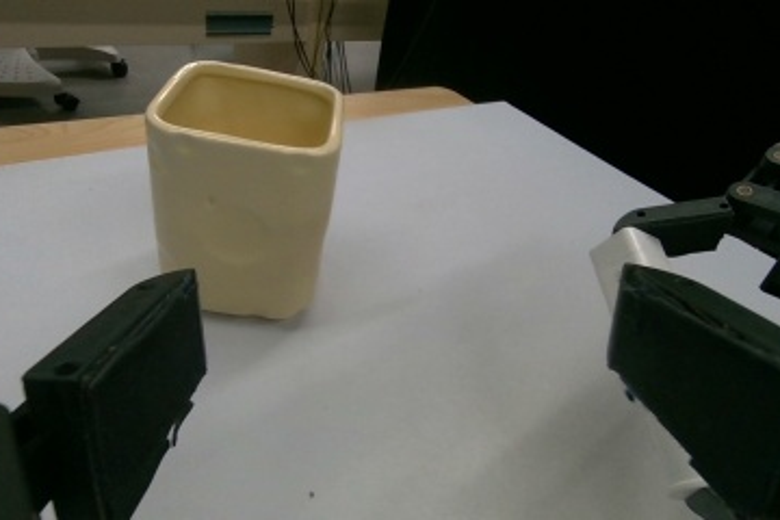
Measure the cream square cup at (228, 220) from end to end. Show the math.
Actual size ≈ 12.8 cm
Edges: (215, 309), (253, 67)
Apparent size = √((253 - 215)² + (309 - 67)²) = 245 px
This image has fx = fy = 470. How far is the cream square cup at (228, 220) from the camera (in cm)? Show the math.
Distance from the camera = focal length × actual size / apparent size = 470 × 12.8 / 245 = 24.6 cm
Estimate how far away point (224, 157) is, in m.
0.190
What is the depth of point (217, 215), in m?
0.209
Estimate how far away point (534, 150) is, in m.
0.508
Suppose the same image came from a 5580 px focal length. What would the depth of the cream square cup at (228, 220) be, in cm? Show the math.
Distance from the camera = focal length × actual size / apparent size = 5580 × 12.8 / 245 = 291.5 cm
